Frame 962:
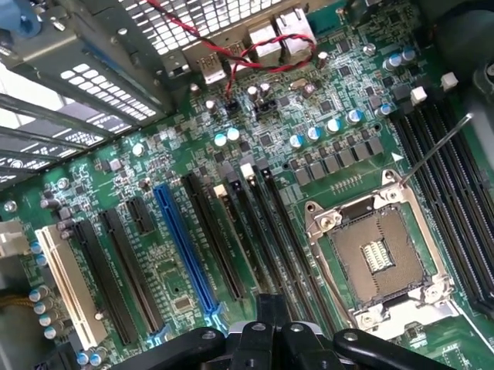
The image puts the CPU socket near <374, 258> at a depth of 205 millimeters.
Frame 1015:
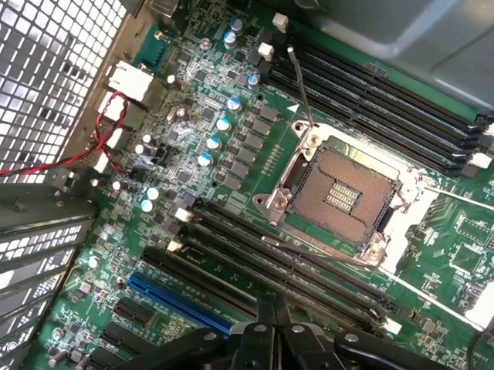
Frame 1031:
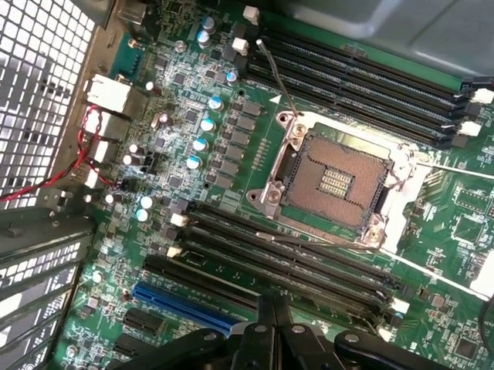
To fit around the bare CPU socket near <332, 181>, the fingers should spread 58 millimeters.
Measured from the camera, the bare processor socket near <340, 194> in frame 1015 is 204 millimeters away.
